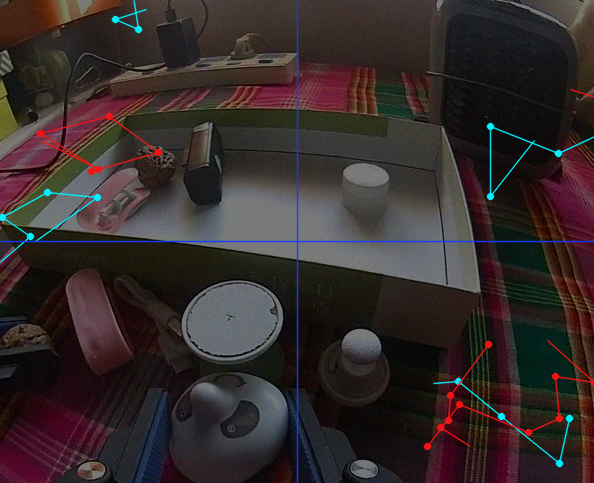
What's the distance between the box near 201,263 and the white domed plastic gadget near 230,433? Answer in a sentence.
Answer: I get 6.9 cm.
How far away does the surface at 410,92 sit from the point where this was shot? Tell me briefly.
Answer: 40.5 cm, roughly.
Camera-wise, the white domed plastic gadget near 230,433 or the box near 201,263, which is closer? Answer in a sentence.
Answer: The white domed plastic gadget is the nearer one.
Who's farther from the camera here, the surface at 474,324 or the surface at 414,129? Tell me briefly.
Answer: Looks like the surface at 414,129.
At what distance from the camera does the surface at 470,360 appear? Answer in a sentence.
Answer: It's roughly 14.0 cm from the lens.
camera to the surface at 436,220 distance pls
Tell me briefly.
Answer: 20.6 cm or so.
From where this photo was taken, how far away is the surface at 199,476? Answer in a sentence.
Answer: That's 9.6 cm.
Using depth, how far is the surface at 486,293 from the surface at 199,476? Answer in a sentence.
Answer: They're about 15.2 cm apart.
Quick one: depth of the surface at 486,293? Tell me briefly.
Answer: Roughly 16.7 cm from the viewpoint.
